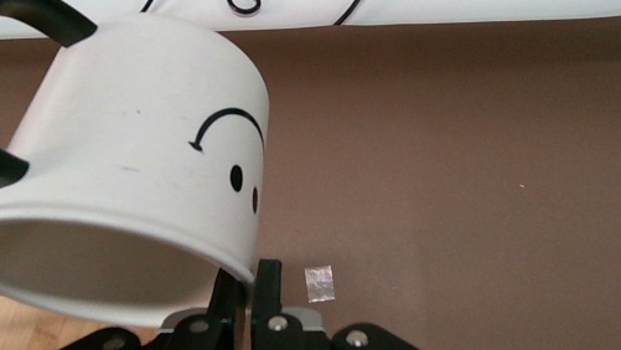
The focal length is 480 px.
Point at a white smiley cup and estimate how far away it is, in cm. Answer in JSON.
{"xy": [117, 204], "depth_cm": 12.1}
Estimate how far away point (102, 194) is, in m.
0.122
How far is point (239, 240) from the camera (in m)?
0.142
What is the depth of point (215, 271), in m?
0.171
